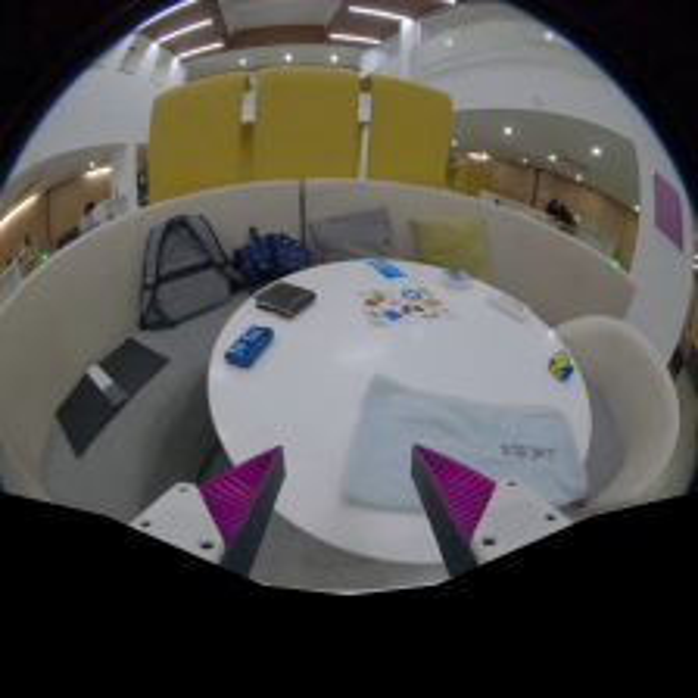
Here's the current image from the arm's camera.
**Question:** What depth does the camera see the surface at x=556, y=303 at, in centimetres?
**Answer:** Approximately 112.9 cm.

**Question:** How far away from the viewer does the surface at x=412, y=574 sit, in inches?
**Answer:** That's 26.4 in.

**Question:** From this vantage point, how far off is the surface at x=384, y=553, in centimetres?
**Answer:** Close to 22.8 cm.

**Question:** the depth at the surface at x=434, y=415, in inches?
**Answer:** Around 14.8 in.

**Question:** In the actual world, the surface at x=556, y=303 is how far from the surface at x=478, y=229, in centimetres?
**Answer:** Approximately 58.9 cm.

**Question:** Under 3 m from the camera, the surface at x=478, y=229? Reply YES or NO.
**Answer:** YES

